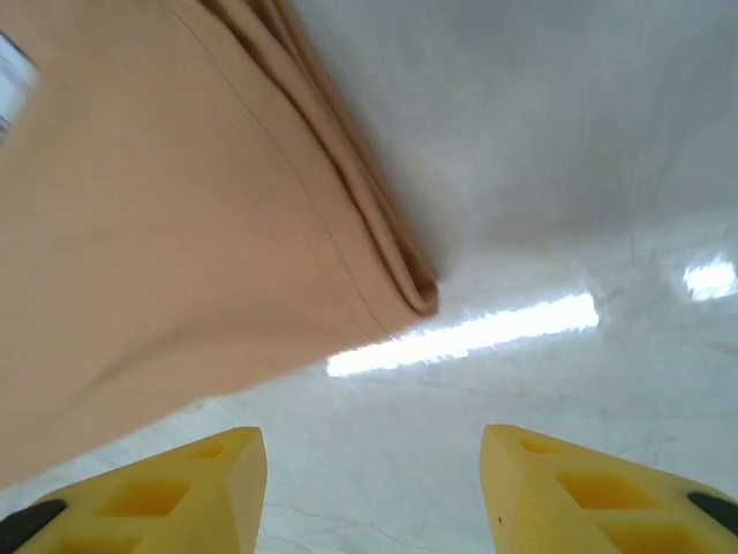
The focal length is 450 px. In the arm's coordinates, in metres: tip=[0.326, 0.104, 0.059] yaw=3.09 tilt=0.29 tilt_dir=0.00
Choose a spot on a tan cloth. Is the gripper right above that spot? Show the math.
Tan cloth: at (205, 237)
Where the gripper would land: (417, 320)
Gap right in the image ≈ -0.068 m
Gap up in the image ≈ 0.021 m
Image right, in the arm's axes = (cos(yaw), sin(yaw)) = (cos(3.09), sin(3.09)) = (-0.999, 0.052)
Image up, in the arm's axes = (-sin(yaw), cos(yaw)) = (-0.052, -0.999)
Move = gap right × image right + gap up × image up = -0.068 × (-0.999, 0.052) + 0.021 × (-0.052, -0.999) = (0.067, -0.025) m
Target = tip + move = (0.326, 0.104) + (0.067, -0.025) = (0.393, 0.079) m
Distance to move = √(0.067² + (-0.025)²) = 0.072 m
Lined up (within 0.02 m)? 0.072 ≥ 0.02, so no
